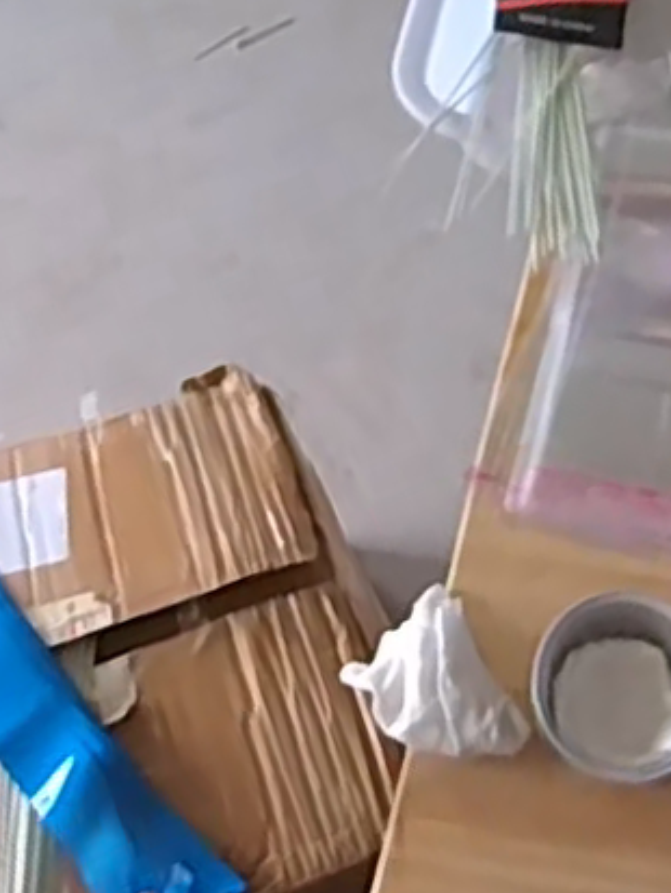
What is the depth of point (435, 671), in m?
0.576
